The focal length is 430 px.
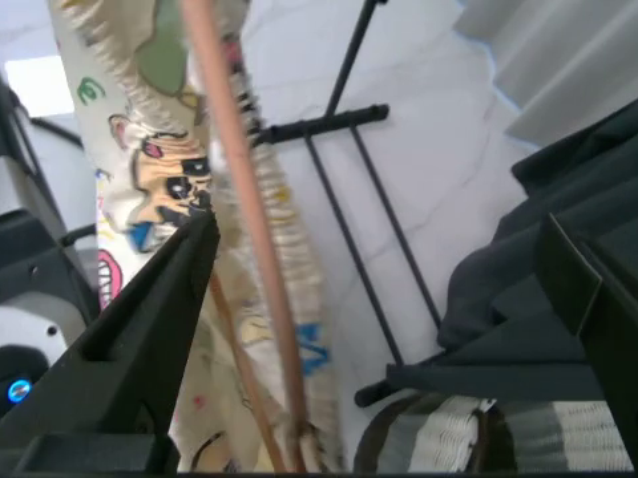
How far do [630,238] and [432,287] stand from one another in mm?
724

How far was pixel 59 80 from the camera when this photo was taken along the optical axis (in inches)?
44.70

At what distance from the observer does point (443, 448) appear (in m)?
0.640

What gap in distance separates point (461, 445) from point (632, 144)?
47.9 centimetres

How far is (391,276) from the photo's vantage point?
1144mm

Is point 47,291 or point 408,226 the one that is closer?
point 47,291

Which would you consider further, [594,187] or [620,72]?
[620,72]

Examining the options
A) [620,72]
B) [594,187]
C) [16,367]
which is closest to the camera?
[16,367]

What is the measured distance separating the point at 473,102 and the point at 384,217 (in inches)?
21.15

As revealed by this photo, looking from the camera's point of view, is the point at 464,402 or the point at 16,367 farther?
the point at 464,402

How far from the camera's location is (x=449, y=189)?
1.262 m

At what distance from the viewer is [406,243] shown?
1175 mm

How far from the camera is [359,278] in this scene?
1.128 meters

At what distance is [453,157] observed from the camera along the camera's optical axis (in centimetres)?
129.8

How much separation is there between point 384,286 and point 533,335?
66.2 centimetres

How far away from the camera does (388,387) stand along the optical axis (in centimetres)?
103.8

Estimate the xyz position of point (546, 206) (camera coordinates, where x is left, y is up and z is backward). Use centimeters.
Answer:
(-37.5, 5.4, -68.2)

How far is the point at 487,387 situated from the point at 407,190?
29.79 inches

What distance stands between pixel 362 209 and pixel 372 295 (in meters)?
0.242

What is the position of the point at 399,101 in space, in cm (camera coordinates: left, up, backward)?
(-25.1, 42.9, -132.5)

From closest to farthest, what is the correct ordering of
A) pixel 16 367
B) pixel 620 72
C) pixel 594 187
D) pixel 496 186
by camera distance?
pixel 16 367 < pixel 594 187 < pixel 620 72 < pixel 496 186

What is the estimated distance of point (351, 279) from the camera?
112.4cm

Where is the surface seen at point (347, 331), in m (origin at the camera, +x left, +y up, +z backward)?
(-0.073, -0.232, -1.085)
